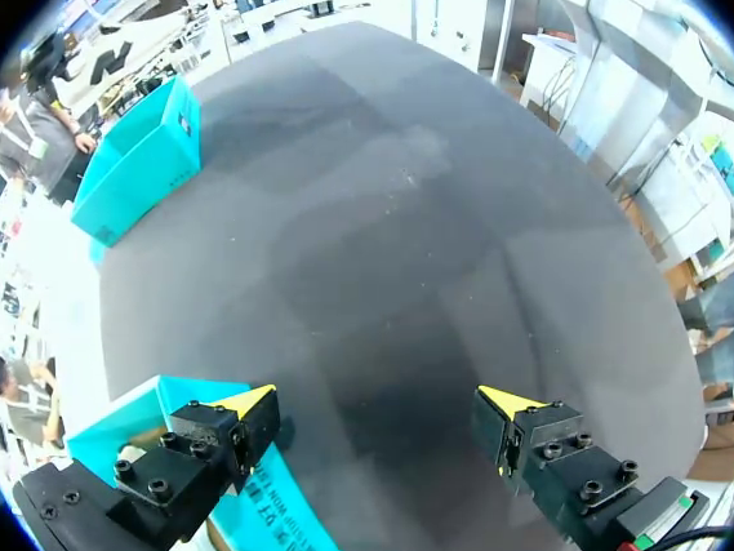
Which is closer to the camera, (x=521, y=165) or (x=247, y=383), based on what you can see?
(x=247, y=383)

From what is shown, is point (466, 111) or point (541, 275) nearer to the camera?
point (541, 275)

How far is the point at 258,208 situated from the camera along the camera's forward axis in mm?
375

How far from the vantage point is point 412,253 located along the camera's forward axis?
321mm

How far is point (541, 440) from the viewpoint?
58 mm

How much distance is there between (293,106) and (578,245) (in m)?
0.573

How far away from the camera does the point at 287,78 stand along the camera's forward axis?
54.2 cm

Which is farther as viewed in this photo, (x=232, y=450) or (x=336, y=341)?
(x=336, y=341)

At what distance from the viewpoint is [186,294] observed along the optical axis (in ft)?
1.104

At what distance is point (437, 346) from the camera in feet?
0.911

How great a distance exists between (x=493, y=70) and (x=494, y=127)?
213.7 centimetres

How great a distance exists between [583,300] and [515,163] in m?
0.234

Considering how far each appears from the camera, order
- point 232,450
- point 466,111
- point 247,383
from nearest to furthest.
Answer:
point 232,450, point 247,383, point 466,111

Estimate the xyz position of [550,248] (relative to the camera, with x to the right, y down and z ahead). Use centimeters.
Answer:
(24.3, -3.9, 30.4)

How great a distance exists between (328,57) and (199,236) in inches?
23.34

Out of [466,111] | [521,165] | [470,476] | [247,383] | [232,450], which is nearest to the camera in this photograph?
[232,450]

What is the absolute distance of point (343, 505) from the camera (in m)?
0.220

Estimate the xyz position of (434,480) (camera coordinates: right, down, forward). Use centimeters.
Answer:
(6.9, 21.6, 22.2)

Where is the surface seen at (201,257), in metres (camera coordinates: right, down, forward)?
(-0.248, -0.029, 0.357)

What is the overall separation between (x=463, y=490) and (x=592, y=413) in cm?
18.7

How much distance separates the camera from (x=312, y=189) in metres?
0.376

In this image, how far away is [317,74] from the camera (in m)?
0.527

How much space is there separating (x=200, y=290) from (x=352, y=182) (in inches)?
10.46
